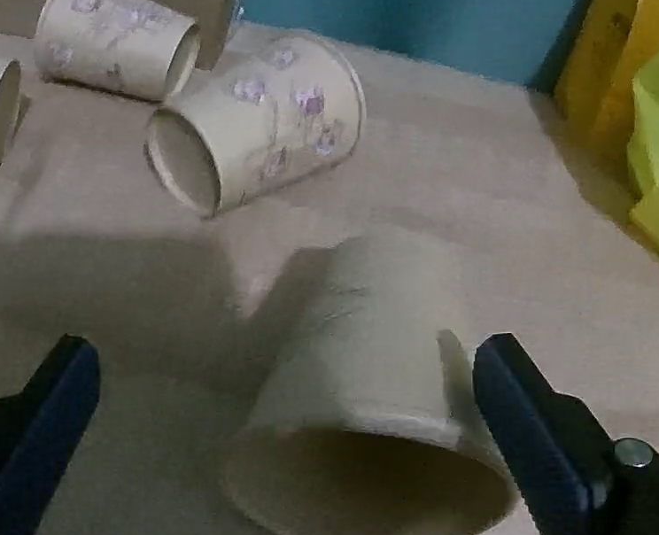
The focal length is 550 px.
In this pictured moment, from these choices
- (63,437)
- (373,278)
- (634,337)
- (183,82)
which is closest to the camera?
(63,437)

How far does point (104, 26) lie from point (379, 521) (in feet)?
0.884

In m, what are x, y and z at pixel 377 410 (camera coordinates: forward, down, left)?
(0.103, 0.028, -0.009)

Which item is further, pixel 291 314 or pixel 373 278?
pixel 291 314

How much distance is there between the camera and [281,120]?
22.2 centimetres

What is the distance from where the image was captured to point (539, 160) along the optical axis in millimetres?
353

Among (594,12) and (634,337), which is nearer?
(634,337)

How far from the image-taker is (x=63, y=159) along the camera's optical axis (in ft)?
0.804

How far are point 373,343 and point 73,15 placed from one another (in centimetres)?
25.0

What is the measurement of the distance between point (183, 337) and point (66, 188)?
10.0 cm

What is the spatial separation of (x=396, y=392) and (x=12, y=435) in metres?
0.072

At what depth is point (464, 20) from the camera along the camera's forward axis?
0.417 meters

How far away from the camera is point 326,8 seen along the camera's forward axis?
0.437 meters

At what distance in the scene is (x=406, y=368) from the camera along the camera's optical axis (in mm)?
117

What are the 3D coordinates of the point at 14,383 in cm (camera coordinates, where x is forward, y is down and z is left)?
(15.9, 4.2, 10.4)

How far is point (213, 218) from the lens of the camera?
0.241 meters

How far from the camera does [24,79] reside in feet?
0.952
